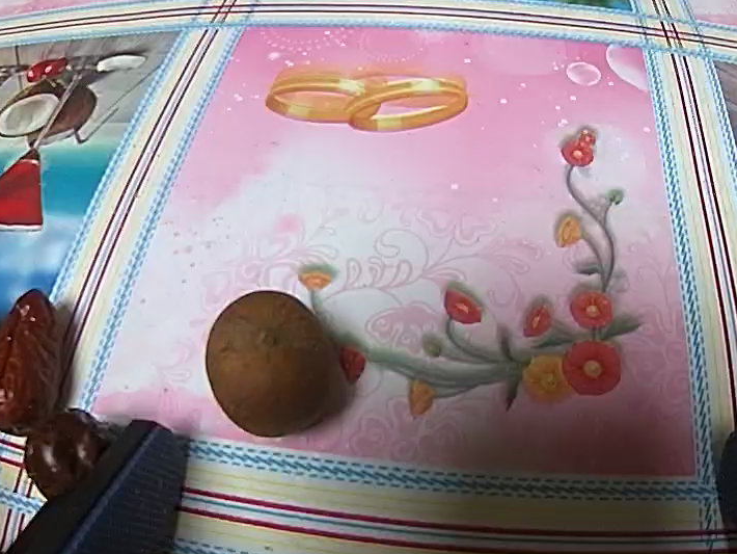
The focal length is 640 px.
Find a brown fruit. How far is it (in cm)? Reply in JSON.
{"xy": [274, 370], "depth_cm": 10.0}
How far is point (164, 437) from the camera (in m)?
0.101
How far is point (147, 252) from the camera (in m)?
0.136
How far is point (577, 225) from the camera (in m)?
0.142
